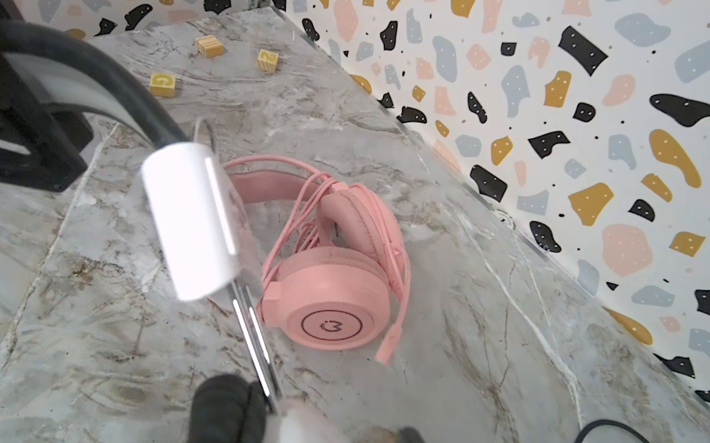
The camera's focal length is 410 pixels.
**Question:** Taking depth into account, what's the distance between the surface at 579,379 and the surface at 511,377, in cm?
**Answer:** 8.4 centimetres.

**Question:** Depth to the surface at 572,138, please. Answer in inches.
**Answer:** 20.5 inches.

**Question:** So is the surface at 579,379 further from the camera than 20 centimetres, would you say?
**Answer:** Yes.

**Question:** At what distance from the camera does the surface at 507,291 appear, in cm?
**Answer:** 50.5 centimetres.

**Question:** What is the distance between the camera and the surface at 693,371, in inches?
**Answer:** 20.8 inches.

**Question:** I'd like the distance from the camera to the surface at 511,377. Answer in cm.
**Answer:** 43.6 centimetres.

